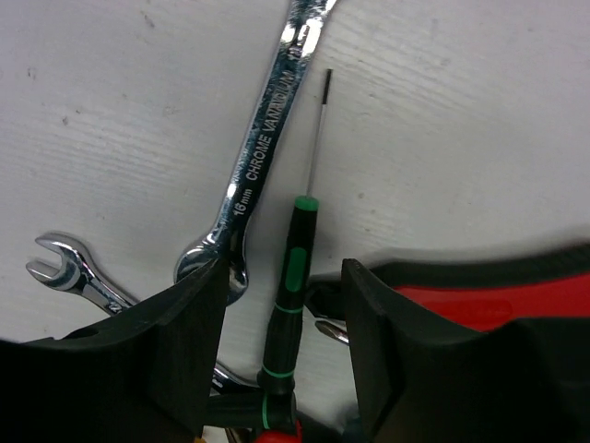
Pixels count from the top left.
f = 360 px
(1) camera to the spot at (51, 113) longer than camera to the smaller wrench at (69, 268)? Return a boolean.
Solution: false
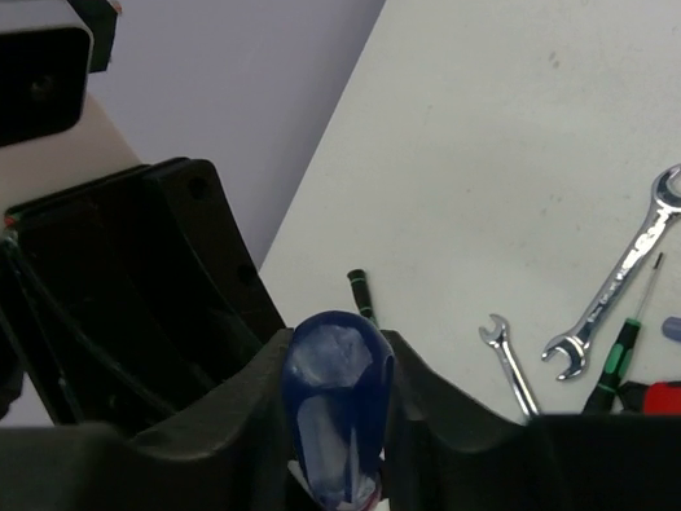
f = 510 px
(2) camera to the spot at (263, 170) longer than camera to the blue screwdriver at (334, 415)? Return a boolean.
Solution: true
